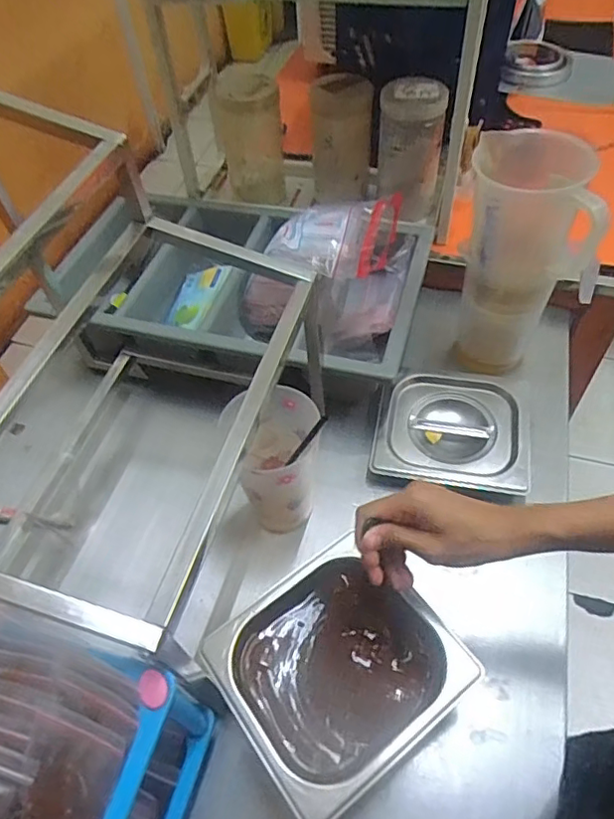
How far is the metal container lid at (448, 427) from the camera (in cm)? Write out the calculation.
Opposite edges: (373, 435), (529, 435)
Real size: about 18.8 cm
Size in pixels = 529 - 373 = 156 px
Focal length: about 570 px
Depth = focal length * real size / size in pixels = 570 * 18.8 / 156 = 68.7 cm
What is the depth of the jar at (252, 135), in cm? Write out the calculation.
Opposite edges: (242, 64), (254, 203)
Real size: about 21.1 cm
Size in pixels = sqrt((254 - 242)^2 + (203 - 64)^2) = 140 px
Depth = focal length * real size / size in pixels = 570 * 21.1 / 140 = 85.9 cm
